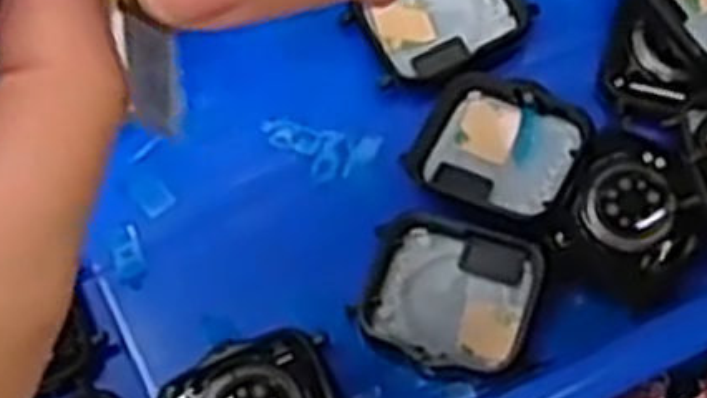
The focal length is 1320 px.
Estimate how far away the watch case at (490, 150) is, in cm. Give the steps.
Edges: (433, 112), (570, 181)
Actual size ≈ 4.0 cm
Size in the image = √((570 − 433)² + (181 − 112)²) = 153 px
Distance from the camera = focal length × actual size / size in the image = 1320 × 4.0 / 153 = 34.5 cm
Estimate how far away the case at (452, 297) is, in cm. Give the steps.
Edges: (369, 277), (532, 324)
Actual size ≈ 4.2 cm
Size in the image = √((532 − 369)² + (324 − 277)²) = 170 px
Distance from the camera = focal length × actual size / size in the image = 1320 × 4.2 / 170 = 32.6 cm
